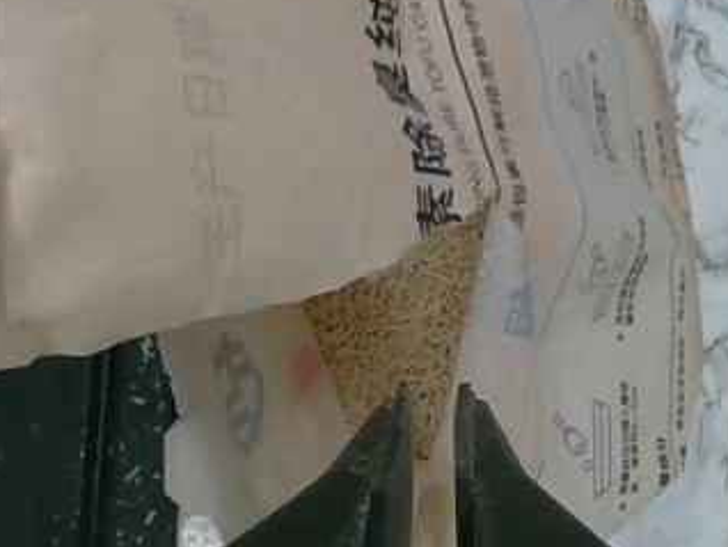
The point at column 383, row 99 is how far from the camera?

around 16.0 cm

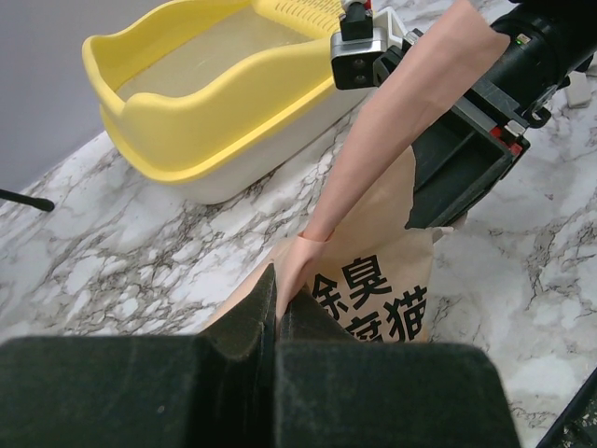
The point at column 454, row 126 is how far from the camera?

around 21.1 cm

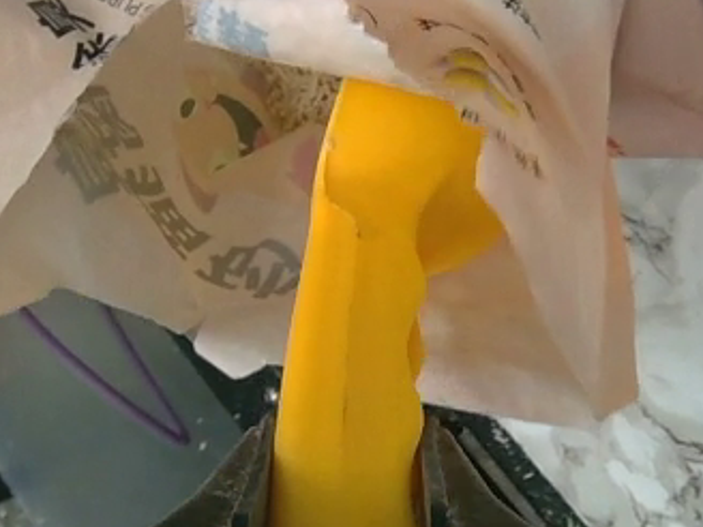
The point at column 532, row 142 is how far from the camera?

around 14.8 cm

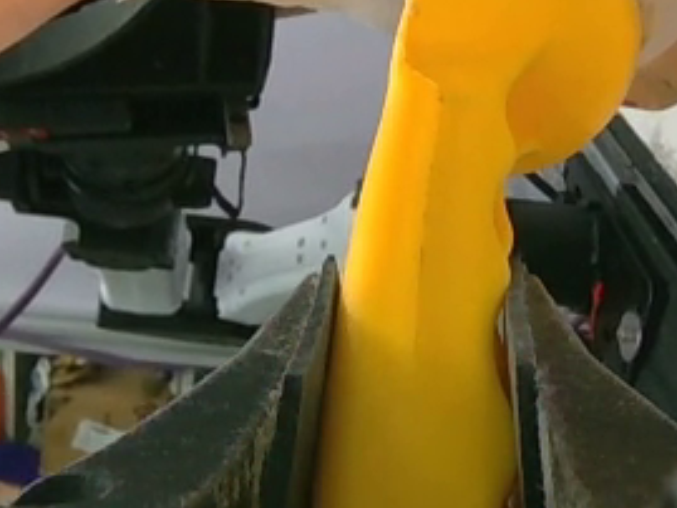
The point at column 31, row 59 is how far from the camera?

around 36.2 cm

